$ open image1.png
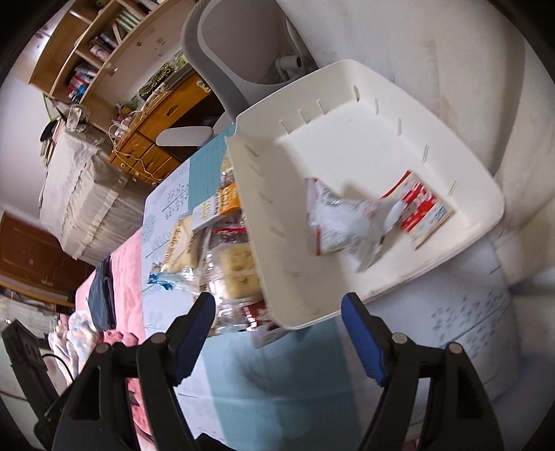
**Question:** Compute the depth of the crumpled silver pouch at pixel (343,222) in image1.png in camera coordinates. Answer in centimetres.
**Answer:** 19.9 centimetres.

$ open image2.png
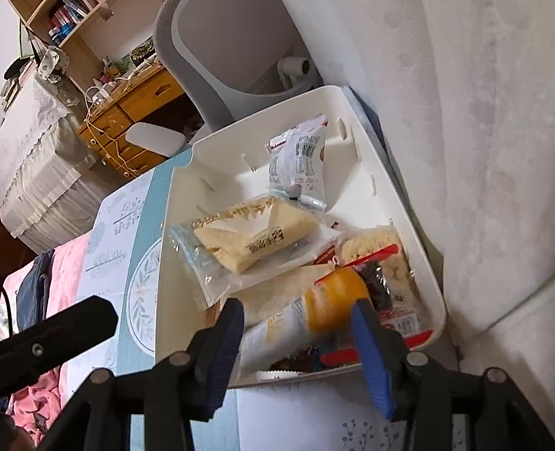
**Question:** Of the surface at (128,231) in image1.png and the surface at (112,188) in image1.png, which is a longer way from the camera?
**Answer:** The surface at (128,231) in image1.png.

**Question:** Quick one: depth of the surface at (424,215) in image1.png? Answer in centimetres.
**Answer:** 20.0 centimetres.

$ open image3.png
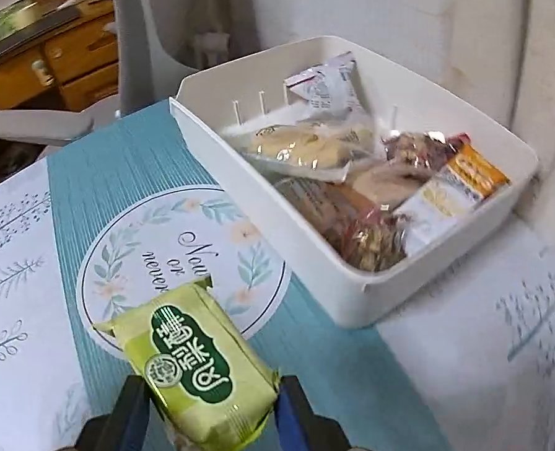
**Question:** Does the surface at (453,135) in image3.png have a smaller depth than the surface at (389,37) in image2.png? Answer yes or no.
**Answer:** No.

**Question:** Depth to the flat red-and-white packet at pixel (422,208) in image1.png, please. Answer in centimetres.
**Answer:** 20.4 centimetres.

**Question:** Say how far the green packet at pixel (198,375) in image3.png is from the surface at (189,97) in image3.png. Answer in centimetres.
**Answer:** 37.1 centimetres.

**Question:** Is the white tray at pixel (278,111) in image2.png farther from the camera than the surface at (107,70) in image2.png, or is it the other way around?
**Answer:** The surface at (107,70) in image2.png.

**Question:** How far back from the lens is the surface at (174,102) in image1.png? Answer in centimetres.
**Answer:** 84.4 centimetres.

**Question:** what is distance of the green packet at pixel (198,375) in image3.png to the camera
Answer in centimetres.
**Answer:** 11.3 centimetres.

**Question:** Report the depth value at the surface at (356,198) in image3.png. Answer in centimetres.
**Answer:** 28.6 centimetres.

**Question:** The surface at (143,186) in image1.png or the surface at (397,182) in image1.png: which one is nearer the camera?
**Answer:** The surface at (397,182) in image1.png.

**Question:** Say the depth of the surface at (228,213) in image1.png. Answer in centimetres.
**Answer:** 29.5 centimetres.

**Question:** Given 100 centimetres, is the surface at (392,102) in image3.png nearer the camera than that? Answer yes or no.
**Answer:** Yes.

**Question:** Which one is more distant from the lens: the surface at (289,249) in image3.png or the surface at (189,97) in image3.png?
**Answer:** The surface at (189,97) in image3.png.

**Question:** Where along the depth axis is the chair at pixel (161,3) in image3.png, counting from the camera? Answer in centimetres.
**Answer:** 48.6 centimetres.

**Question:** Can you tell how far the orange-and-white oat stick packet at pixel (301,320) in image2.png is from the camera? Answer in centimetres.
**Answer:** 20.4 centimetres.

